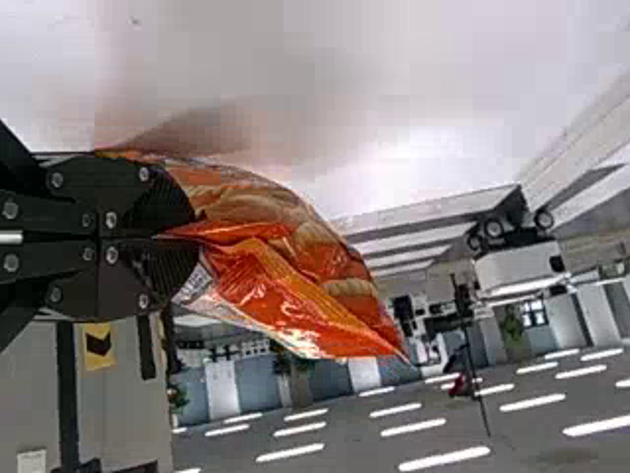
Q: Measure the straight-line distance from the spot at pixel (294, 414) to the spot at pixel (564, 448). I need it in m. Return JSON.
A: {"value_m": 8.433}
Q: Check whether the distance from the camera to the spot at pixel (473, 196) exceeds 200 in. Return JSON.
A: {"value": false}
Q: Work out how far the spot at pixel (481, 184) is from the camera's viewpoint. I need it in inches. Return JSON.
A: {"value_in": 21.3}
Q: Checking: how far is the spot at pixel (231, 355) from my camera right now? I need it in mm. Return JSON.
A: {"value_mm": 13502}
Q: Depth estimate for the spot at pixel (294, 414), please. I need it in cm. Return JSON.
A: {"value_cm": 1230.5}
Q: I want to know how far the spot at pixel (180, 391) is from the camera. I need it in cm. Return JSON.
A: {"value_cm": 1014.9}
